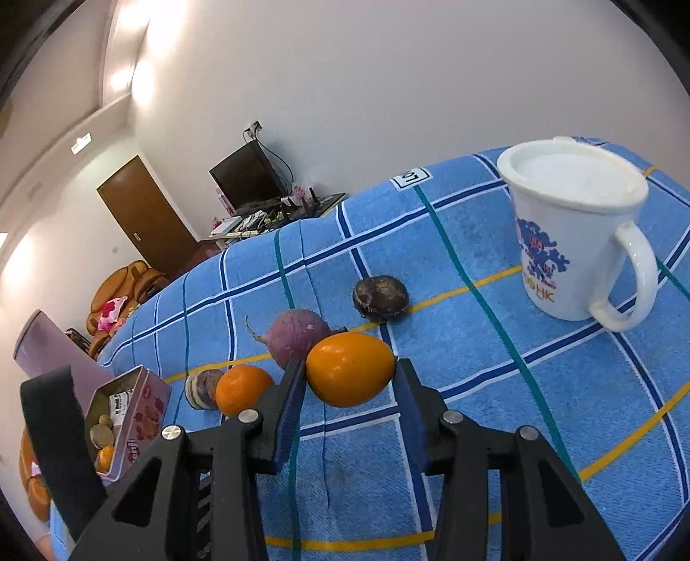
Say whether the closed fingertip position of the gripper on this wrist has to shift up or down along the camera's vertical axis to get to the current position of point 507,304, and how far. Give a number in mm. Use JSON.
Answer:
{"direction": "up", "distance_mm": 32}

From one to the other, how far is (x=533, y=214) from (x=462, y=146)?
3.399ft

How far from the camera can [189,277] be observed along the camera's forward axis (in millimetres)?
310

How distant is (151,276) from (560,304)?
3.593 meters

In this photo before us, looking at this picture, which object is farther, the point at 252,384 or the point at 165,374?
the point at 165,374

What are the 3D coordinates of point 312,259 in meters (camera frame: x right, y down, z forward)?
(-0.034, -0.037, 0.249)

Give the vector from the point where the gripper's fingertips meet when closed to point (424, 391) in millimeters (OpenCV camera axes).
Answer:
(27, -2, -39)

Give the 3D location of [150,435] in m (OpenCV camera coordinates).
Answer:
(-0.219, 0.152, 0.202)

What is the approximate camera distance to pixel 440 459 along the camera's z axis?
6.2cm

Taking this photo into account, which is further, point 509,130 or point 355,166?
point 355,166

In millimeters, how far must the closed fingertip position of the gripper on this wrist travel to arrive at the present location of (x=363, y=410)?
47

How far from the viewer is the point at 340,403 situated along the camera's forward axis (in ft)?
0.363

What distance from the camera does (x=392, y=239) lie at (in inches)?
8.92

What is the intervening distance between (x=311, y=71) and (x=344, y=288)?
4.280 ft

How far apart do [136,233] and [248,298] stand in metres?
4.344

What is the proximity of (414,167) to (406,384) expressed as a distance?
4.019ft

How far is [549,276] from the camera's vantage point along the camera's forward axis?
0.410ft

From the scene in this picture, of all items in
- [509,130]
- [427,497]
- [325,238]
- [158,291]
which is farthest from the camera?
[158,291]

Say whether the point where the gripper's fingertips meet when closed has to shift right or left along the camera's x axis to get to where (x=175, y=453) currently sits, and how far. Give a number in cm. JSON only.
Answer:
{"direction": "left", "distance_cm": 5.1}

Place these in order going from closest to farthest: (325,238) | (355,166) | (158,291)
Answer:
(325,238) → (355,166) → (158,291)

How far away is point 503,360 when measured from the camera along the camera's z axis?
5.52 inches

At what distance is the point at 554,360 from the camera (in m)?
0.122

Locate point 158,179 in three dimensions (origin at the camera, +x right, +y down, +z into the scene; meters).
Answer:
(-3.042, -1.894, 3.110)

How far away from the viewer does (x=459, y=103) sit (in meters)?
0.744

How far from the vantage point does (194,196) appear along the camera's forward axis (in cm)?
274.9

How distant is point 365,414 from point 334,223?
173mm

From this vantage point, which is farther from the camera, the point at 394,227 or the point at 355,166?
the point at 355,166
